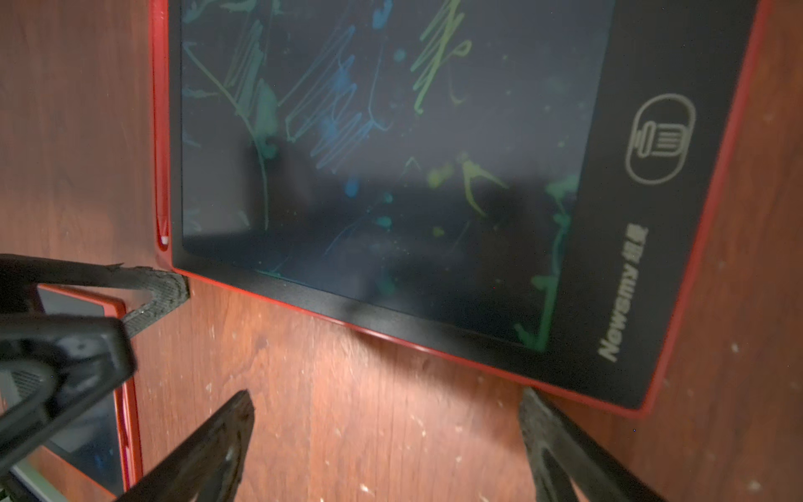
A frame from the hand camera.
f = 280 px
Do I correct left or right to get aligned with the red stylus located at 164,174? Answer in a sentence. The red stylus located at 164,174 is positioned to the gripper's left.
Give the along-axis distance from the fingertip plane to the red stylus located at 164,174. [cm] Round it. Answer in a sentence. The forward offset of the red stylus located at 164,174 from the gripper's fingertips along the gripper's pointing direction is 8 cm.
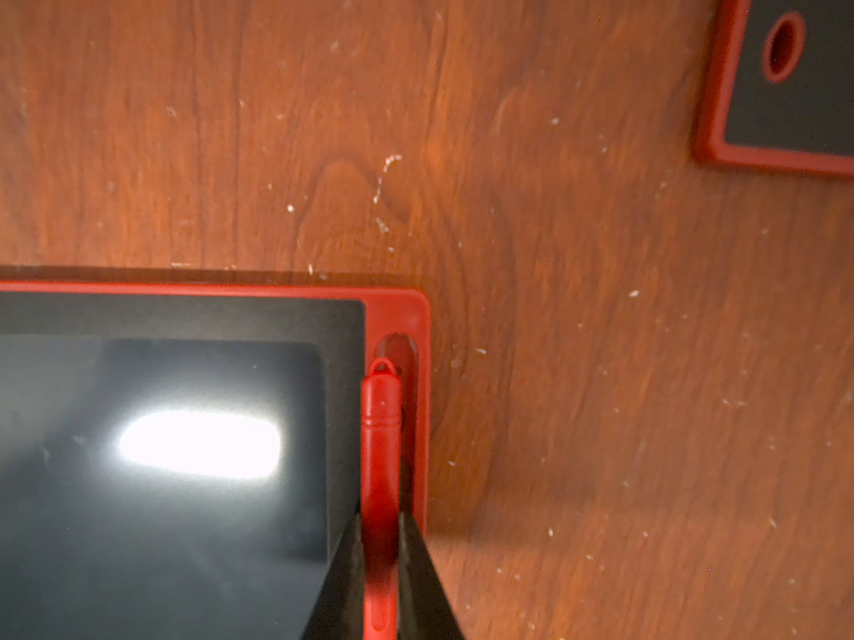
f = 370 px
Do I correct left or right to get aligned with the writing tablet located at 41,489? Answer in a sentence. The writing tablet located at 41,489 is positioned to the gripper's left.
